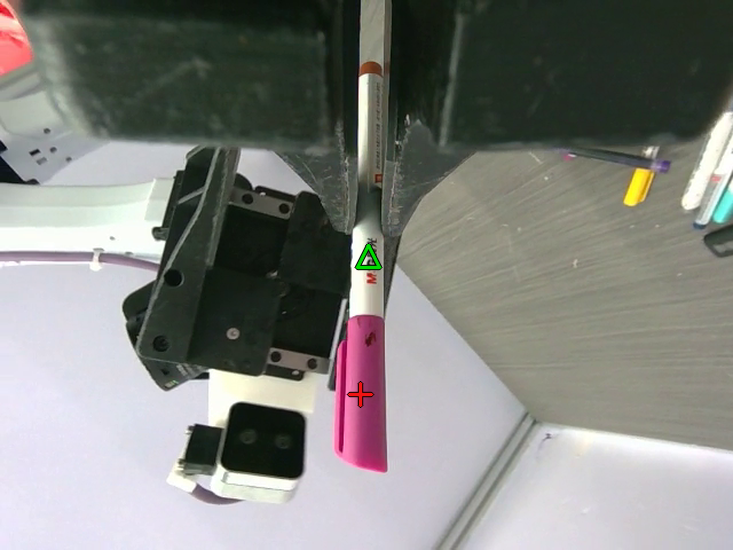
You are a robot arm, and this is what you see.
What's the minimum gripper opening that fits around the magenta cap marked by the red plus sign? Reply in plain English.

Just about 14 millimetres.

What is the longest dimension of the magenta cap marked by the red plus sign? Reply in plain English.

It comes to about 40 millimetres.

